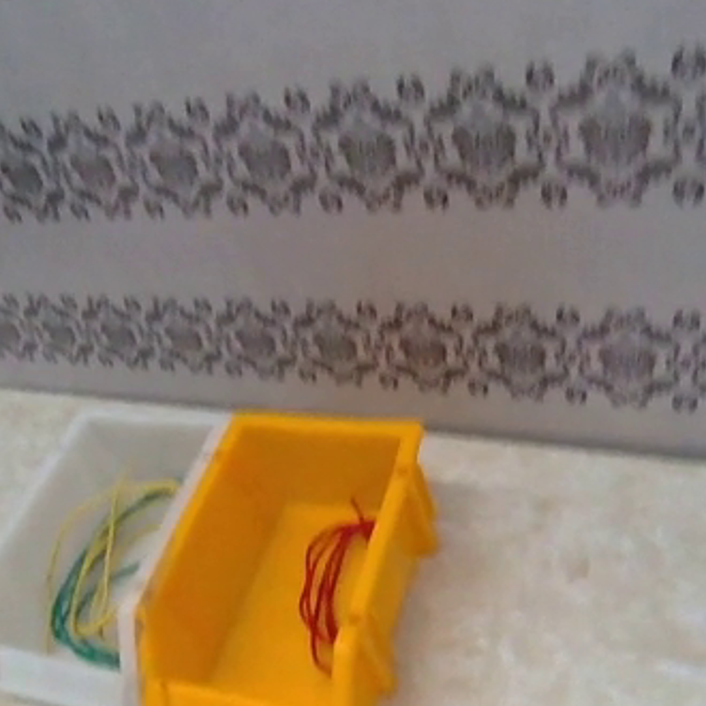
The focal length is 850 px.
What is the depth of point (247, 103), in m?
0.420
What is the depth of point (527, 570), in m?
0.471
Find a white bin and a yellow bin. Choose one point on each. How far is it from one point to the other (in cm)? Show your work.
White bin: pixel (146, 443), depth ≈ 54.7 cm
Yellow bin: pixel (232, 674), depth ≈ 47.9 cm
Difference across the image ≈ 14.7 cm
Depth difference = 54.7 - 47.9 = 6.8 cm
Straight-line distance = √(difference across the image² + depth difference²) = √(14.7² + 6.8²) = 16.2 cm
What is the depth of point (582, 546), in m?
0.470
